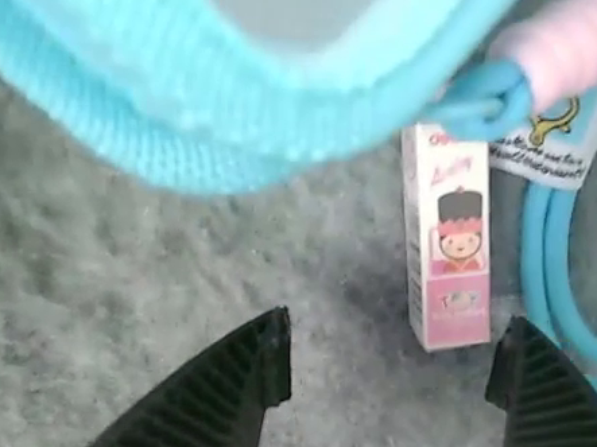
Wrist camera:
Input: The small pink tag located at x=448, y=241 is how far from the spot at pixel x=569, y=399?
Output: about 4.6 centimeters
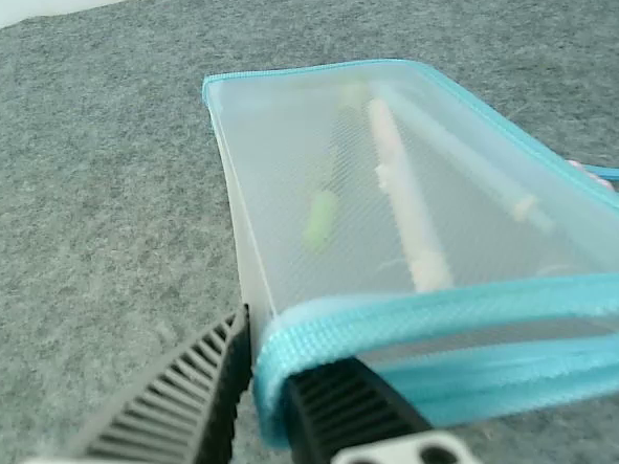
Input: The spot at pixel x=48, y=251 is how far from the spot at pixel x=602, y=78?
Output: about 29.8 centimeters
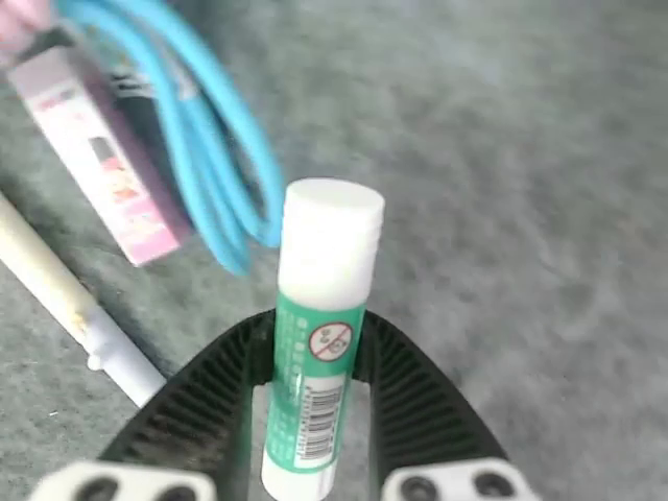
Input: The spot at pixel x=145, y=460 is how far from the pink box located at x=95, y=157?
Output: about 8.9 centimeters
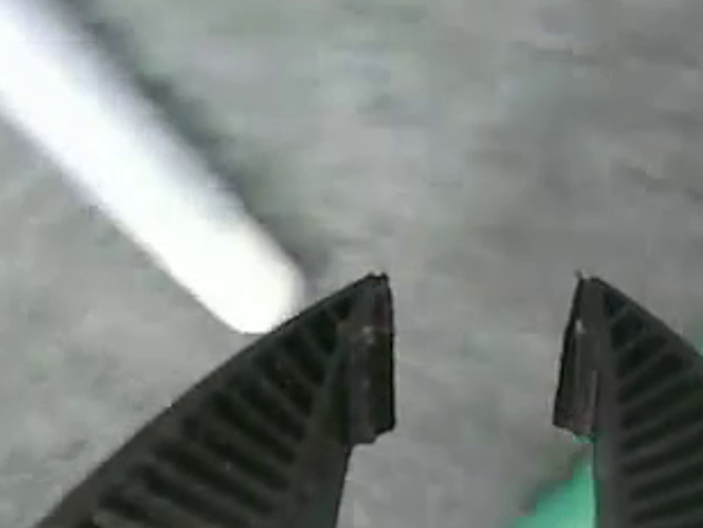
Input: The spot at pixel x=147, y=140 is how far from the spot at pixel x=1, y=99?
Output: about 2.0 centimeters
